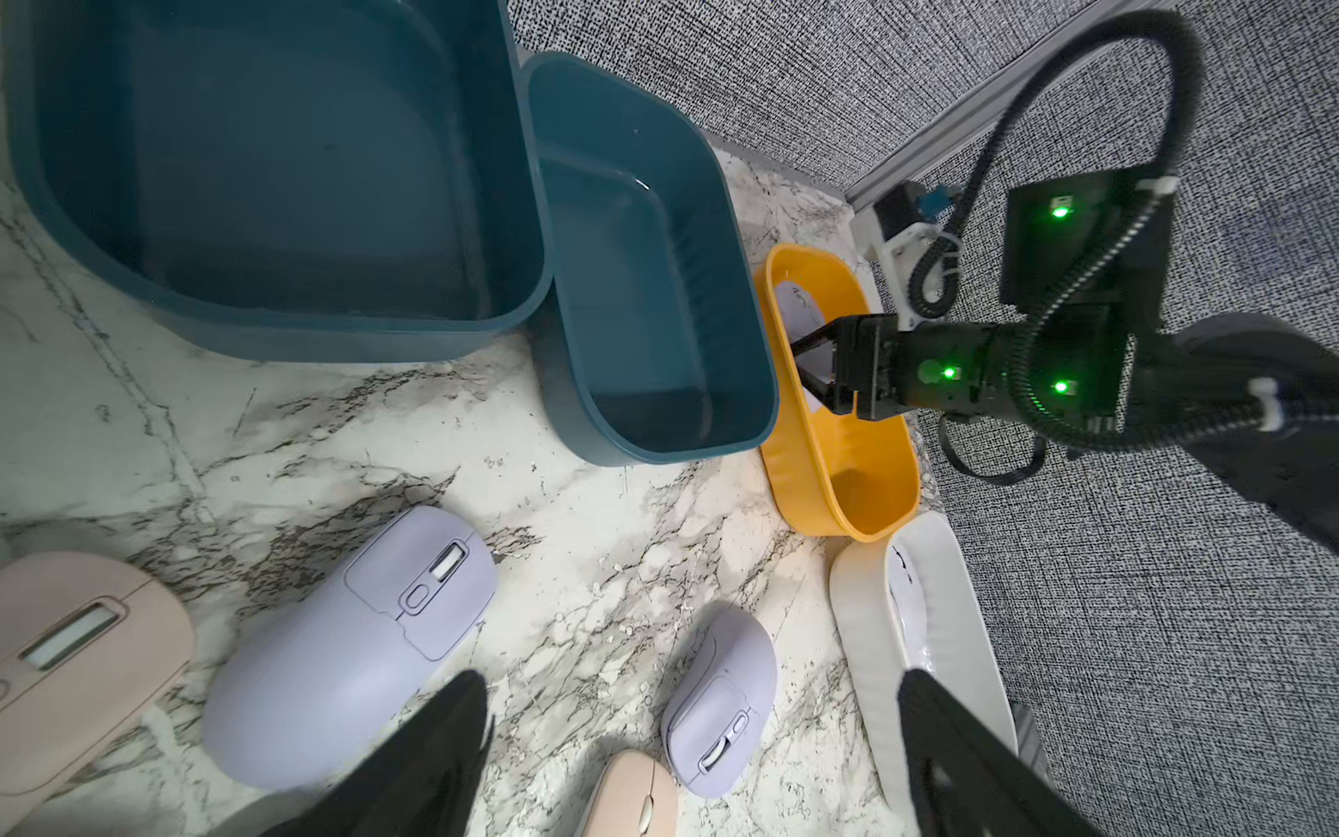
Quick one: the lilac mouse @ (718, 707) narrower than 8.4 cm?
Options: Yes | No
Yes
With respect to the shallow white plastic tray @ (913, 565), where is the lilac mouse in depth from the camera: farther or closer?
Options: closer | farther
closer
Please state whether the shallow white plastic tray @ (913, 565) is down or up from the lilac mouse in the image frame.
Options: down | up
up
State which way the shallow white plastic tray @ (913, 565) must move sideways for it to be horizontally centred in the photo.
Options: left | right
left
